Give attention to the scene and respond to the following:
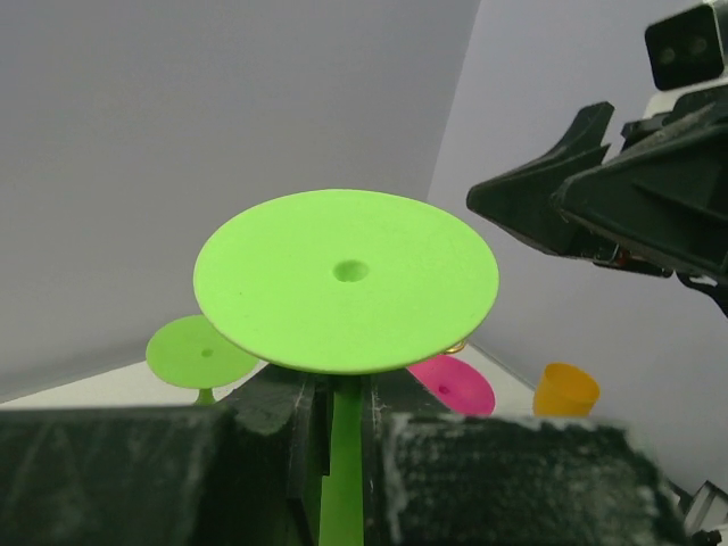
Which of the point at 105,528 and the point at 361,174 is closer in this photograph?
the point at 105,528

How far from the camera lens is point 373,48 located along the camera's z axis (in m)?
0.776

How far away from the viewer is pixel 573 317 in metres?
0.862

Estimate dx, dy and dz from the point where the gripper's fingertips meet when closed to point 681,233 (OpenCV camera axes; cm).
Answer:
(14.2, -3.5, 4.4)

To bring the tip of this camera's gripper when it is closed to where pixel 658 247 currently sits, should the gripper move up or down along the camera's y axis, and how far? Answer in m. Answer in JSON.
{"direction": "up", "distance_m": 0.029}

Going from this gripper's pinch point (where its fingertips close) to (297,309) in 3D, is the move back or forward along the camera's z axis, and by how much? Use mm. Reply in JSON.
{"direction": "back", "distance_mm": 52}

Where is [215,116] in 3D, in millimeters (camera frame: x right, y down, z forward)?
(-230, -241, 663)

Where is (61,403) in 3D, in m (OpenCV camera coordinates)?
(-0.457, 0.187, 0.655)

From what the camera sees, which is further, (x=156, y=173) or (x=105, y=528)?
(x=156, y=173)

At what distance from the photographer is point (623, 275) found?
30.72 inches

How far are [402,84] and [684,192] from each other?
29.55 inches

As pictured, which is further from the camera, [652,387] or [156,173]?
[652,387]

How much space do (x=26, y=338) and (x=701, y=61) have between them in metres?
0.830

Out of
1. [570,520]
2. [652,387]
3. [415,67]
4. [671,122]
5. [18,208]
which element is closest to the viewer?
[570,520]

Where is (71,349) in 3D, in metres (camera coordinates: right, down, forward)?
(-0.476, 0.115, 0.703)

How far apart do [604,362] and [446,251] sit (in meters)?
0.846

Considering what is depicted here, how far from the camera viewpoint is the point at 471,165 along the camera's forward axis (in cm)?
97.6

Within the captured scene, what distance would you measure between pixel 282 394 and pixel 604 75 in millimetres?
872

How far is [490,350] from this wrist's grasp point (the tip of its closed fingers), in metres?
0.926

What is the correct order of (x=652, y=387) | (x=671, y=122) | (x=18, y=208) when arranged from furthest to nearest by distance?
1. (x=652, y=387)
2. (x=18, y=208)
3. (x=671, y=122)

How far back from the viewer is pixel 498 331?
0.993 meters

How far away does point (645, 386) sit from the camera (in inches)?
30.86

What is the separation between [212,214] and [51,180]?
228 millimetres

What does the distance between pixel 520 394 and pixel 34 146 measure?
879 mm

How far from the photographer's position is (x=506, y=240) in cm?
94.0

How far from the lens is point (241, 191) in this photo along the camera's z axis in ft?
2.481

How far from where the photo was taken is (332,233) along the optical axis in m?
0.119
